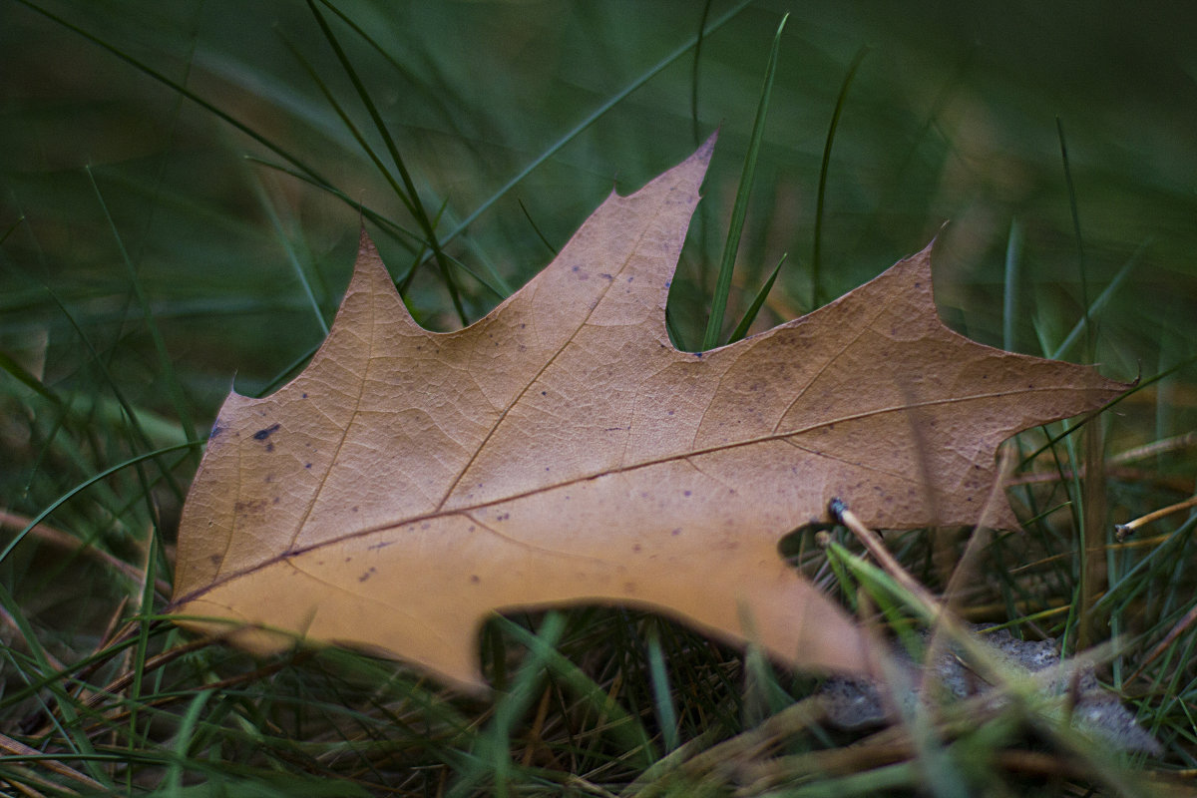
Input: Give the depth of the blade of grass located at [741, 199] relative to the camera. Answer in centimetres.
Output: 14.1 centimetres
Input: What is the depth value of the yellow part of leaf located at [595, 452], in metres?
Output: 0.122 metres
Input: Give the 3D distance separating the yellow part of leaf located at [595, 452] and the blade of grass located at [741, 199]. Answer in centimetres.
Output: 4.6 centimetres
